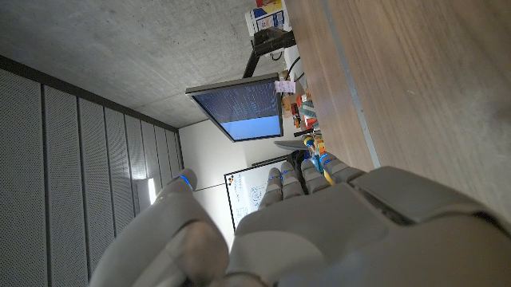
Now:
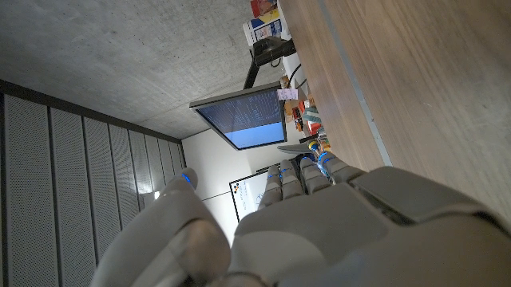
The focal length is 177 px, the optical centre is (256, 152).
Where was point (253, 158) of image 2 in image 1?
[249, 151]
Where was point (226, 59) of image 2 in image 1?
[227, 49]
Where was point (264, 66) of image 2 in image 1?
[265, 58]
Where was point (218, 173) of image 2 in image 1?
[213, 164]
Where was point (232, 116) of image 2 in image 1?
[229, 106]
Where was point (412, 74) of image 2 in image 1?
[398, 61]
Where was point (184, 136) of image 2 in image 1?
[181, 125]
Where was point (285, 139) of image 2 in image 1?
[281, 134]
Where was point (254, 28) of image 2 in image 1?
[256, 17]
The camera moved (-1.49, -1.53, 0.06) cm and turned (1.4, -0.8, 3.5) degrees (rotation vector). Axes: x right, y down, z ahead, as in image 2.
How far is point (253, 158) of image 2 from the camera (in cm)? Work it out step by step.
Match in image 1: (249, 151)
Lens distortion: small
Without the rotation = (249, 151) rotated by (-1.4, 0.8, -3.5) degrees = (252, 156)
Shift in y = 156 - 158 = -2 px, too small to triangulate
Depth by eye ≈ 248.4 cm
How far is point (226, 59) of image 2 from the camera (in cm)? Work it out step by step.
Match in image 1: (227, 49)
Lens distortion: small, but non-square pixels can throw off triangulation
Depth by eye ≈ 142.5 cm
